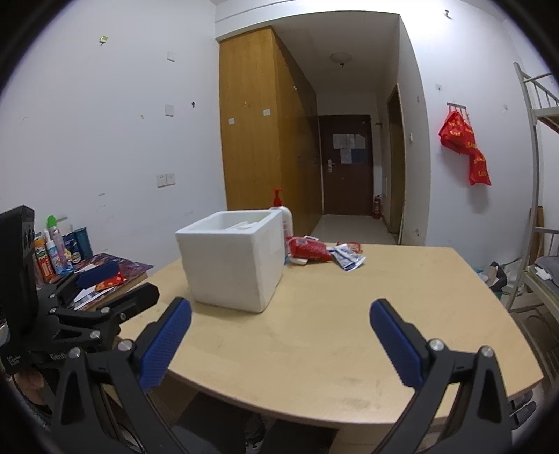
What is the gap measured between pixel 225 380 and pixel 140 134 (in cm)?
140.6

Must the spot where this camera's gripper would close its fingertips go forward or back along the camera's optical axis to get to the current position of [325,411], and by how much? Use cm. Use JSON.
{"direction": "forward", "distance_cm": 5.6}

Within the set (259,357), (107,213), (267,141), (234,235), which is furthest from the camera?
(267,141)

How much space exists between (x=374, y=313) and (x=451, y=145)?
1761mm

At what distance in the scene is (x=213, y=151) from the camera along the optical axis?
1771 millimetres

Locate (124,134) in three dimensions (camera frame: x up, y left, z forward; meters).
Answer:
(0.609, 0.917, 0.908)

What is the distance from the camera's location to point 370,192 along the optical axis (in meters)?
3.860

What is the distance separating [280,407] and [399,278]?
39.9cm

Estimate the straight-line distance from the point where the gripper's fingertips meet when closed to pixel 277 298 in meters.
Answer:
0.316

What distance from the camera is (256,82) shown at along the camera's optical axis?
61.85 inches

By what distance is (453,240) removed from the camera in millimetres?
1366

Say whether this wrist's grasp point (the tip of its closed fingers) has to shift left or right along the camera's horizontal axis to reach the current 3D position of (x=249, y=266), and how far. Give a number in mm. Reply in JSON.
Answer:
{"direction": "left", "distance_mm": 53}

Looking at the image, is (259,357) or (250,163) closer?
(259,357)

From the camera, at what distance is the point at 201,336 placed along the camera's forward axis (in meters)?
0.327

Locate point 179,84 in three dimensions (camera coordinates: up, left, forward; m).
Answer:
(1.197, 0.786, 1.216)

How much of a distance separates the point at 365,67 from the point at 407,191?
2001 mm

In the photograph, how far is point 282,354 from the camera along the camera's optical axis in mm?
284

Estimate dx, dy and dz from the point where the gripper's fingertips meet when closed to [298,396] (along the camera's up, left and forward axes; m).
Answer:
(-0.160, -0.021, 0.082)

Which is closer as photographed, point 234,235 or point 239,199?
point 234,235

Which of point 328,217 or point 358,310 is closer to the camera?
point 358,310

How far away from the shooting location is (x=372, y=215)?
156.06 inches

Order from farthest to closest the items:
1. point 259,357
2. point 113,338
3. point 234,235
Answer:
point 234,235
point 259,357
point 113,338

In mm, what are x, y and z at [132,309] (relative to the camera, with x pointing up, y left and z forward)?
(-49, 101, 115)

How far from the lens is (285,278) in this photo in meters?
0.510

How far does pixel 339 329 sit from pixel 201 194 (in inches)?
64.42

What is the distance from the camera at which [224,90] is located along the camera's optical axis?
1.680 m

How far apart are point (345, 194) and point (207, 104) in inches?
124.46
